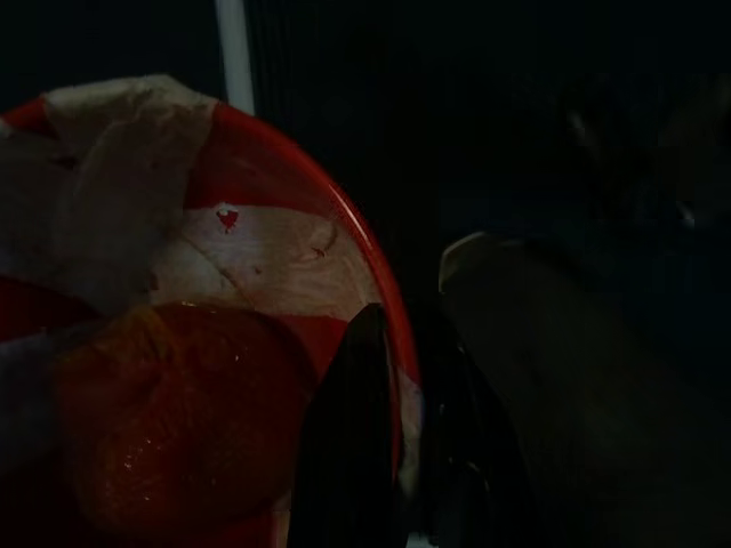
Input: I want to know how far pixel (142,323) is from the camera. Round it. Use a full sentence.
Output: The depth of pixel (142,323) is 0.12 m.
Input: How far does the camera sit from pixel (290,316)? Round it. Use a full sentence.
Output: The z-distance from the camera to pixel (290,316) is 0.13 m.
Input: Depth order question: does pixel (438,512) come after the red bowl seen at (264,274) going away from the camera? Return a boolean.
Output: False
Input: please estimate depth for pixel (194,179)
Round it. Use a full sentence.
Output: Pixel (194,179) appears at a camera distance of 0.12 m.
